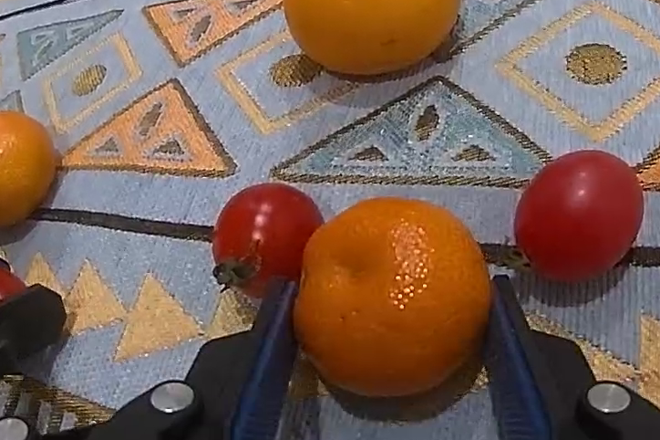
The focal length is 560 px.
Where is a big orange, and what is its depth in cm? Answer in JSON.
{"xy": [394, 298], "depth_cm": 10.4}
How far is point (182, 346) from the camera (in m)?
0.14
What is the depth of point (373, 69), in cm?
17.4
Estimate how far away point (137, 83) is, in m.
0.21
